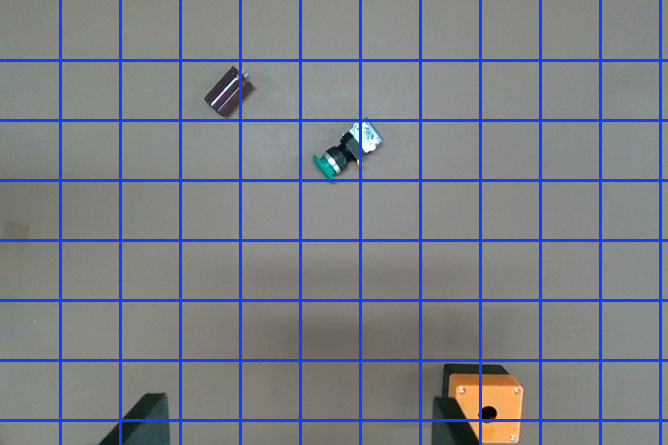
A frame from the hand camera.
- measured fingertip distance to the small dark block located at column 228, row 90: 42.9 centimetres
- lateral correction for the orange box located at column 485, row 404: 19.0 centimetres right
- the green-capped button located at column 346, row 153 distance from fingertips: 39.3 centimetres
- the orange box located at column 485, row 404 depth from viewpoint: 52.2 centimetres
